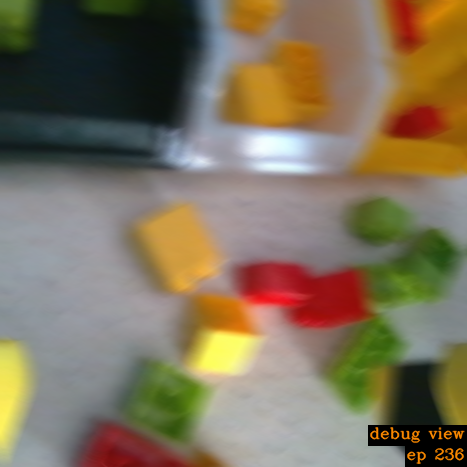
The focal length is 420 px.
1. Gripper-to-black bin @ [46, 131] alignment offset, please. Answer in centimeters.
8.9 cm left, 1.7 cm up
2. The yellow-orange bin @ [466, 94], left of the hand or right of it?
right
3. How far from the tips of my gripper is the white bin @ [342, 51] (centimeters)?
23.6 cm
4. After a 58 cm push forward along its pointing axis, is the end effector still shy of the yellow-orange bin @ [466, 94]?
nope
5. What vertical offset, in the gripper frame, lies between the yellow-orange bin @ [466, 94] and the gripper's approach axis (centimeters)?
0.8 cm up
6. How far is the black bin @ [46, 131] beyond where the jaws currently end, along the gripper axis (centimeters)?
12.2 cm
